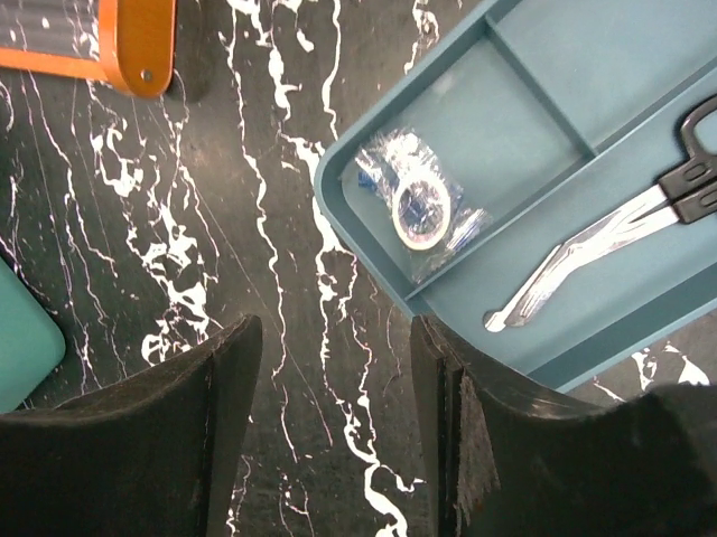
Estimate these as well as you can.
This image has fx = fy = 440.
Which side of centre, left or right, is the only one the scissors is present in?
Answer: right
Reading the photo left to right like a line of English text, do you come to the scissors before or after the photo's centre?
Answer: after
